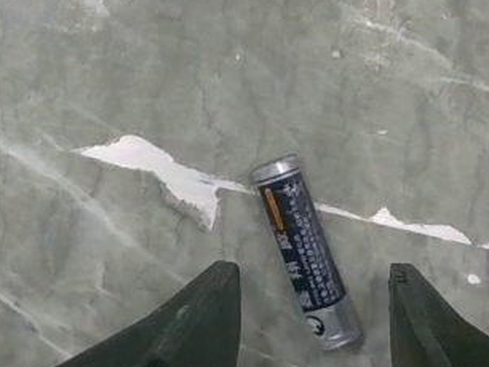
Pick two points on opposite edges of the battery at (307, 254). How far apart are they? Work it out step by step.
Physical size ≈ 4.3 cm
Opposite edges: (273, 161), (341, 347)
Size in pixels = √((341 - 273)² + (347 - 161)²) = 198 px
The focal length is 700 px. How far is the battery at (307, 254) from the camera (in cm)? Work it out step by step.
Depth = focal length · physical size / size in pixels = 700 · 4.3 / 198 = 15.2 cm
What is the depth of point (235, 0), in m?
0.148
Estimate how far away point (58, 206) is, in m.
0.150
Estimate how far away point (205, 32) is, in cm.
14.8
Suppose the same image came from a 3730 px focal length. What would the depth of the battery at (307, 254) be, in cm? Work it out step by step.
Depth = focal length · physical size / size in pixels = 3730 · 4.3 / 198 = 81.0 cm
